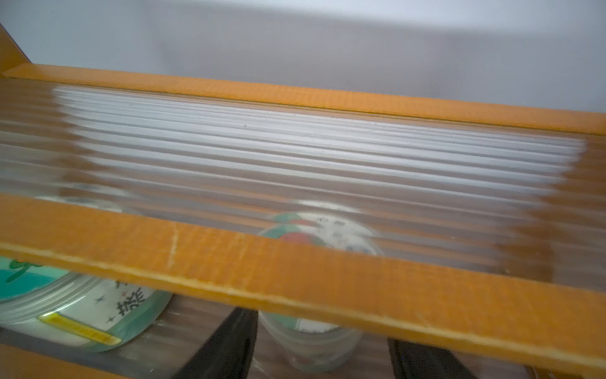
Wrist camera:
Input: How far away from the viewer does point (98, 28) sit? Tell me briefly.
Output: Estimated at 29.2cm.
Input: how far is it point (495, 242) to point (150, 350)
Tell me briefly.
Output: Roughly 24.3cm.
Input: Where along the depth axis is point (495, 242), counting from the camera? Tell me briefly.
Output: About 8.4cm.
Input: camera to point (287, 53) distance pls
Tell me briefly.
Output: Approximately 28.5cm.
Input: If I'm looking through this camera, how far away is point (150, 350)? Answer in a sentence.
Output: It's roughly 17.1cm from the lens.
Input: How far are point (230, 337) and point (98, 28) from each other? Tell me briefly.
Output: Somewhere around 43.0cm.
